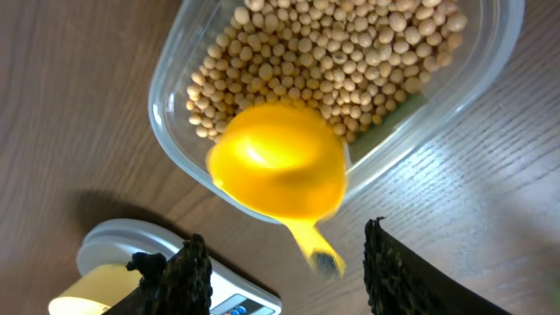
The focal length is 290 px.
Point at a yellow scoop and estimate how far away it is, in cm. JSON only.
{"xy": [275, 162], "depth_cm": 14.0}
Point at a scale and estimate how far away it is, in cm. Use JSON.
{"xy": [123, 236], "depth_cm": 28.0}
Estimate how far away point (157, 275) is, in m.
0.073
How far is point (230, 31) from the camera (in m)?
0.142
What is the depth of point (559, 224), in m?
0.215
